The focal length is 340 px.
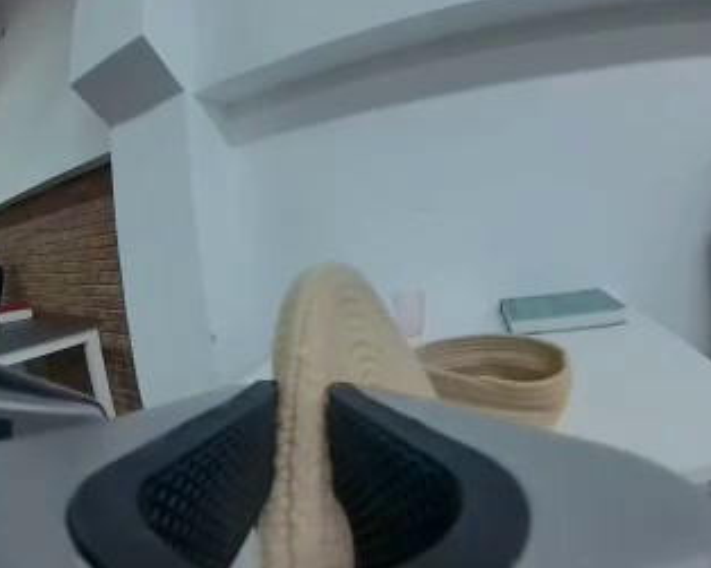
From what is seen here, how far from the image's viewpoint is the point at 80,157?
1.122 metres

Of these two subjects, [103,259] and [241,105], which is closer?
[241,105]

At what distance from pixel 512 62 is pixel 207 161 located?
2.923 feet

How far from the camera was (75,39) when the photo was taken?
74.0 centimetres

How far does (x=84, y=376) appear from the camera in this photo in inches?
64.21

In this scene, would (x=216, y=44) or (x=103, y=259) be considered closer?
(x=216, y=44)

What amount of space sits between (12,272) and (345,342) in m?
3.013

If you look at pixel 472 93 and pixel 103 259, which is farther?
pixel 103 259

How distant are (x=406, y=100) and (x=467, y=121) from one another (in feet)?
0.553

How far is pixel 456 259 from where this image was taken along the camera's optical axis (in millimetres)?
876

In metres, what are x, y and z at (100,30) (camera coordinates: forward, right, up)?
(0.694, -0.783, 0.770)

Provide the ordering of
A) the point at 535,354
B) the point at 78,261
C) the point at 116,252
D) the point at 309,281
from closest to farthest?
the point at 309,281 < the point at 535,354 < the point at 116,252 < the point at 78,261

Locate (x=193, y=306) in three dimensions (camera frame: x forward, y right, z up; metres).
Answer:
(0.936, -0.467, -0.078)

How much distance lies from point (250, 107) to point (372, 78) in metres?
0.408

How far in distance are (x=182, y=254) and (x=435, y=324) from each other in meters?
0.726

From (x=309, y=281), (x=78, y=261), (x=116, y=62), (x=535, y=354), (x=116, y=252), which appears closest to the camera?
(x=309, y=281)

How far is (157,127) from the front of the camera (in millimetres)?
867

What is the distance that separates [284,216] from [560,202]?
74.9cm

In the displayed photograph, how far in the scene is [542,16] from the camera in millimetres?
658

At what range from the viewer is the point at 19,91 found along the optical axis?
1272mm

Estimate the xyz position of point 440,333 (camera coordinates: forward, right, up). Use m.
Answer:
(0.816, 0.199, -0.118)

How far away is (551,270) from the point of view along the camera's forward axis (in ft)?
2.664

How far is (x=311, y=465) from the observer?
10.7 centimetres
